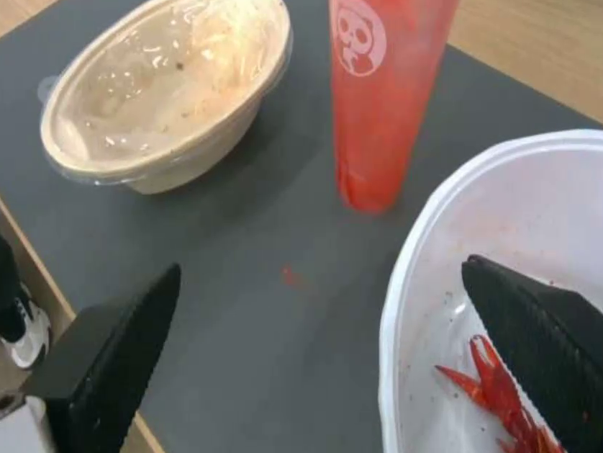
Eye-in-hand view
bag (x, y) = no bag in view
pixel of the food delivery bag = not in frame
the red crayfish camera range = 20 cm
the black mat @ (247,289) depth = 27 cm
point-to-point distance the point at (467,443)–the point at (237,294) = 17 cm
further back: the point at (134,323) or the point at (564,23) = the point at (564,23)
